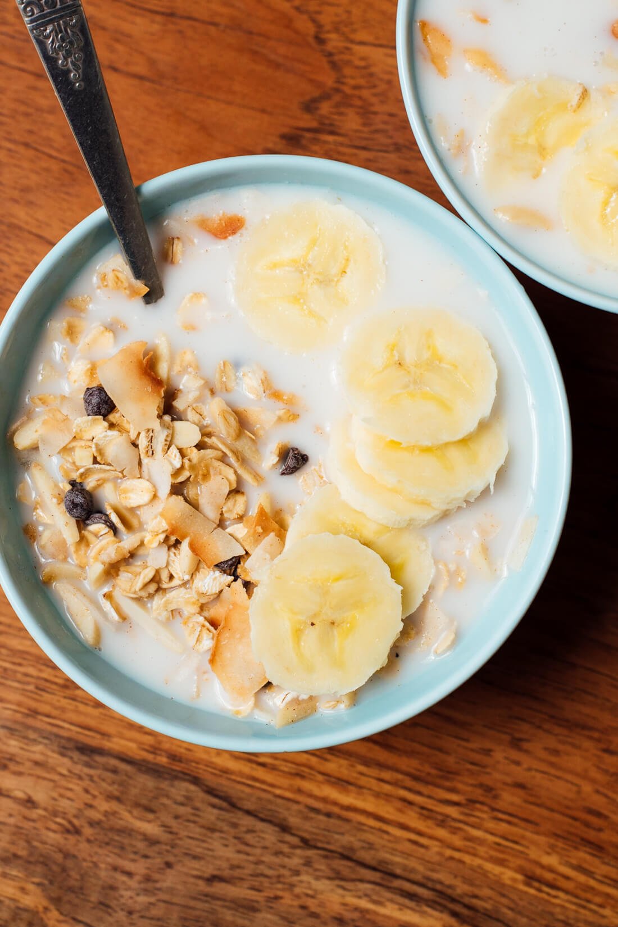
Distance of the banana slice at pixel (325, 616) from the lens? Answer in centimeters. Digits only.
24.1

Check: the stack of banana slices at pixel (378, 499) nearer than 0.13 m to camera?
no

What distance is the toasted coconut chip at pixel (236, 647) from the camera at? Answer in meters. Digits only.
0.248

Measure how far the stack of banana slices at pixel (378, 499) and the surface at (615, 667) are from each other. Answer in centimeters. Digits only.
8.5

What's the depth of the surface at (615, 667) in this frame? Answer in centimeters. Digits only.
27.8

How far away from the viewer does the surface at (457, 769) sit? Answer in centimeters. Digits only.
28.2

